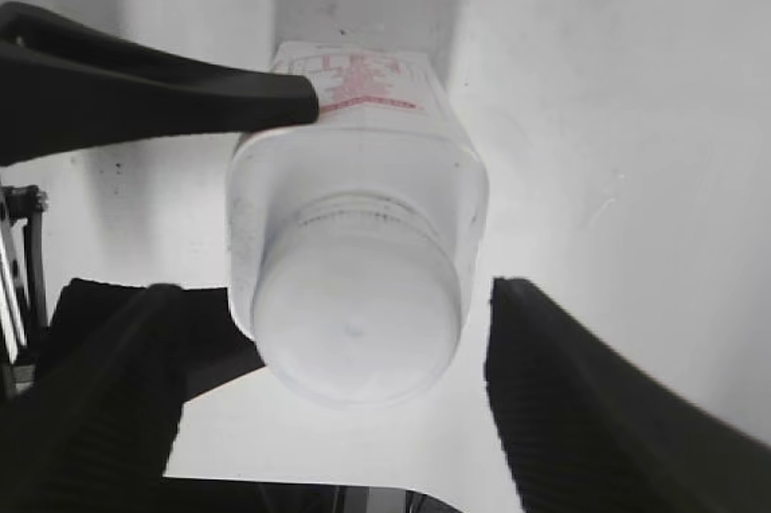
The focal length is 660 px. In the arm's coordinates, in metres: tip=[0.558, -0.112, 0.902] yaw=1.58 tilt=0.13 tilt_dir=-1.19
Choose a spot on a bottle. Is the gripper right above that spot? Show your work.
Bottle: pixel (357, 208)
Where the gripper would land: (338, 330)
Gap right in the image: about 0.002 m
Gap up in the image: about 0.019 m
Image right, in the arm's axes = (cos(yaw), sin(yaw)) = (cos(1.58), sin(1.58)) = (-0.009, 1.000)
Image up, in the arm's axes = (-sin(yaw), cos(yaw)) = (-1.000, -0.009)
Move = gap right * image right + gap up * image up = 0.002 * (-0.009, 1.000) + 0.019 * (-1.000, -0.009) = (-0.019, 0.002) m
New position = tip + move = (0.558, -0.112) + (-0.019, 0.002) = (0.539, -0.110) m
Distance to move = sqrt((-0.019)^2 + 0.002^2) = 0.019 m
Lined up (within 0.02 m)? 0.019 < 0.02, so yes
